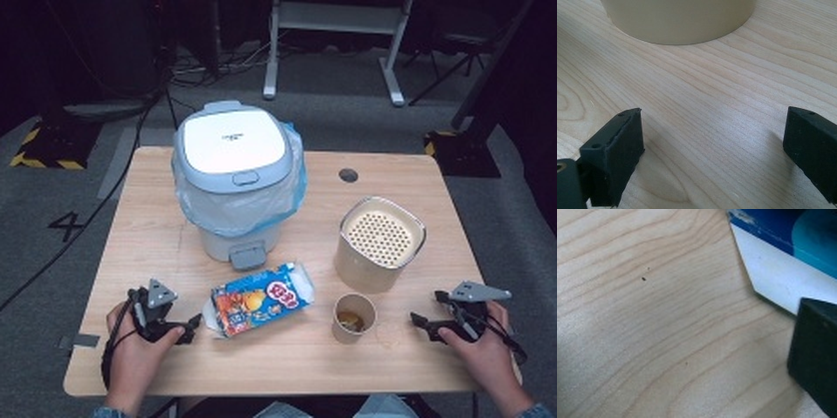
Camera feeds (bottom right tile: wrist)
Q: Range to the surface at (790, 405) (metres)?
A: Around 0.100m.
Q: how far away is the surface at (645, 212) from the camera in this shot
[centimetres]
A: Looks like 12.3cm.
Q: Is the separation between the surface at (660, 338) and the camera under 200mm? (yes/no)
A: Yes
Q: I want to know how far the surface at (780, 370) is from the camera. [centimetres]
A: It's roughly 10.5cm from the lens.
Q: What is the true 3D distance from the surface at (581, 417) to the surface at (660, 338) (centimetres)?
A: approx 3.4cm
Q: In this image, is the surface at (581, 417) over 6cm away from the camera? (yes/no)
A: Yes
